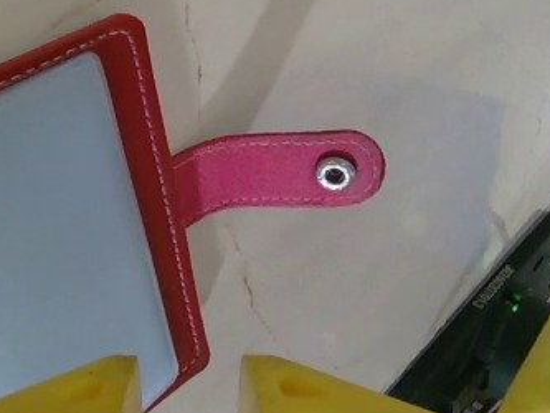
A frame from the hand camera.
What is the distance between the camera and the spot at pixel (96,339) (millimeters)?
Its depth is about 144 mm.
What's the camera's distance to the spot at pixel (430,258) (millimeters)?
Close to 313 mm.
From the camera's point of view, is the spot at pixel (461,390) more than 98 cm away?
no
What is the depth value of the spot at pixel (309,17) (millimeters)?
Looks like 182 mm.
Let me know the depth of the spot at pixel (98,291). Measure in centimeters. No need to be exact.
Roughly 14 cm from the viewpoint.
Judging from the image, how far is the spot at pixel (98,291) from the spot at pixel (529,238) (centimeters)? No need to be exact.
Best guess: 35 cm.
